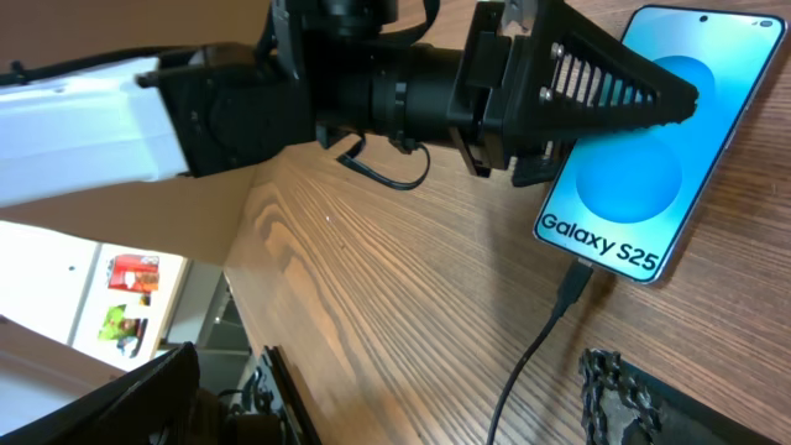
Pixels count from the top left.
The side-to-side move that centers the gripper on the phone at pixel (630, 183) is 136 millimetres to the right.
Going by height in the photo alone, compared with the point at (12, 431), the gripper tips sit higher.
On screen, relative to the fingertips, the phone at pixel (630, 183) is higher.
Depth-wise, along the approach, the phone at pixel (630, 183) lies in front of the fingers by 145 millimetres.
